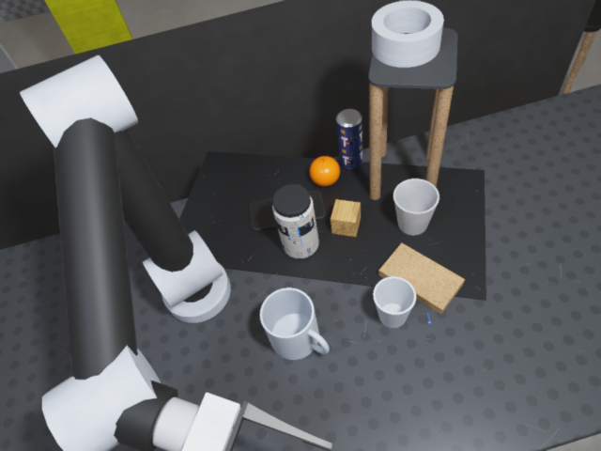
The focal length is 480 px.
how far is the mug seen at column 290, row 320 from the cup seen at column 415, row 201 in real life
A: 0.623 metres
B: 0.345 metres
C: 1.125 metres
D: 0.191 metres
B
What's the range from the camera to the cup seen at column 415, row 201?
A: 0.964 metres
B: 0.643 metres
A
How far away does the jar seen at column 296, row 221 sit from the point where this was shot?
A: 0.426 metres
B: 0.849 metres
B
